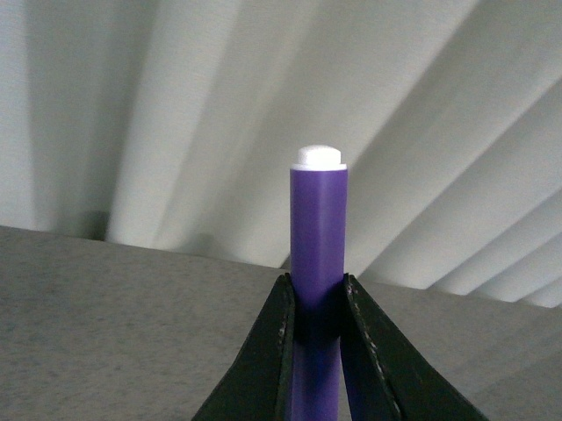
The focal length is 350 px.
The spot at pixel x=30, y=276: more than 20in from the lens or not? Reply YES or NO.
NO

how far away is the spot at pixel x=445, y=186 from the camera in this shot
around 43.1cm

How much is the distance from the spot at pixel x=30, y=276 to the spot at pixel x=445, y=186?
around 47.0cm

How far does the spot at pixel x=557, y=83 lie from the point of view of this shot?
around 35.4cm

